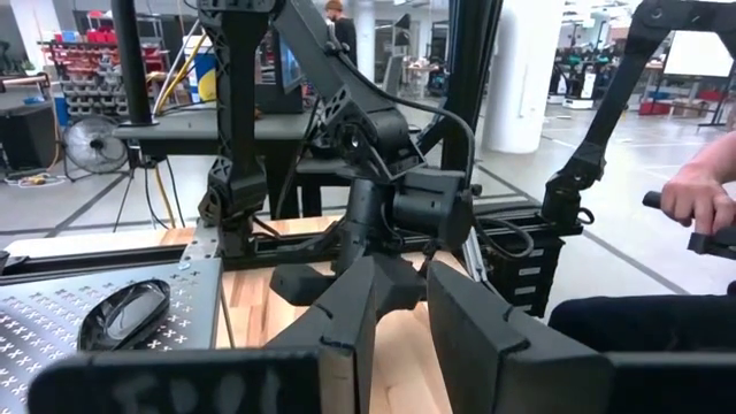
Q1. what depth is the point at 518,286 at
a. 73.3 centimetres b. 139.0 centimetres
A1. a.

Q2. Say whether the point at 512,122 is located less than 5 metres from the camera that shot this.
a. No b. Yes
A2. b.

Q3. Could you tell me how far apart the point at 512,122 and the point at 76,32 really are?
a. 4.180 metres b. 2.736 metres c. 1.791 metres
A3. a.

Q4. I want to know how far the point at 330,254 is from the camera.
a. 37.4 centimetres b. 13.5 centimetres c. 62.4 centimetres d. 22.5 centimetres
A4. c.

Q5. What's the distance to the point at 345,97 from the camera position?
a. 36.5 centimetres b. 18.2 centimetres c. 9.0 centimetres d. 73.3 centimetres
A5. a.

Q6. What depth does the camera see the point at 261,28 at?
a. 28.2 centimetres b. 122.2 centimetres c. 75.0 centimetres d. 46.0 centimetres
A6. d.

